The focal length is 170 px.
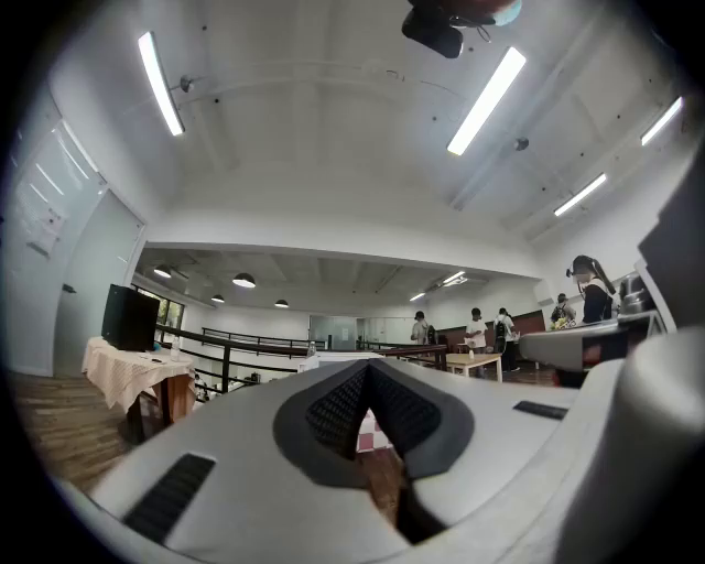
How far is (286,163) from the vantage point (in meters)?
2.15

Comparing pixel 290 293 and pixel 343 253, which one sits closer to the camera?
pixel 343 253

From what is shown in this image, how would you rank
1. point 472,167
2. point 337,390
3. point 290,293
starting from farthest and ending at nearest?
point 290,293, point 472,167, point 337,390

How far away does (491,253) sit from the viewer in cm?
257.5

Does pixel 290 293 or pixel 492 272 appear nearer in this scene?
pixel 492 272

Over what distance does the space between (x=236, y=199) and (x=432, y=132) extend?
2824mm

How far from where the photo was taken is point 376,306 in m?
5.38

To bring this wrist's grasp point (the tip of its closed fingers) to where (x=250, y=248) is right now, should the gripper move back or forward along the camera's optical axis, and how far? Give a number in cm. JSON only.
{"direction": "forward", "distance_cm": 175.1}

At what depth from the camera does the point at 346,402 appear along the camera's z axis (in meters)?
0.08

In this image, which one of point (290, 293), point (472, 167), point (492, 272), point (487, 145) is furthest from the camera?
point (290, 293)

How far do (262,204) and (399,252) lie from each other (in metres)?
1.96

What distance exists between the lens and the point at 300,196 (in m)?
2.07

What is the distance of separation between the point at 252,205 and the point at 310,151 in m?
1.14

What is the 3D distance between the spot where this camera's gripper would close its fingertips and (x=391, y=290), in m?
5.66

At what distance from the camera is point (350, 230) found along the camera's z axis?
6.883 feet

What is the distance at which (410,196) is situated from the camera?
245.9cm

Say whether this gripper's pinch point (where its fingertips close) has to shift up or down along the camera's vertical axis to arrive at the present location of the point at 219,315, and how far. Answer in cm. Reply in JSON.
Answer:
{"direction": "down", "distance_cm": 112.3}

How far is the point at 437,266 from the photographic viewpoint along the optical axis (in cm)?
233.5

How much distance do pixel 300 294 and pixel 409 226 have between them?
3.97 meters

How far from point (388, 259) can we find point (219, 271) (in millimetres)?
4953

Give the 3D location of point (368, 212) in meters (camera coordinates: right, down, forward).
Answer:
(0.089, -0.913, 2.226)

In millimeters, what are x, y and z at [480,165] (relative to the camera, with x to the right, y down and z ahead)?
(1821, -1720, 1946)

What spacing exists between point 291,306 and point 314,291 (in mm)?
863

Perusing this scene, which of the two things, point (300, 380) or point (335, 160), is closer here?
point (300, 380)

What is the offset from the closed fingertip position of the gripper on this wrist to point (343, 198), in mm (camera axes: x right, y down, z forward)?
(-273, -1157, 2086)

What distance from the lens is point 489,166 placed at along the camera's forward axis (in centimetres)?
179.5

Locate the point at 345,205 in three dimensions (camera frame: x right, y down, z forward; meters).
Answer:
(-0.230, -0.994, 2.179)
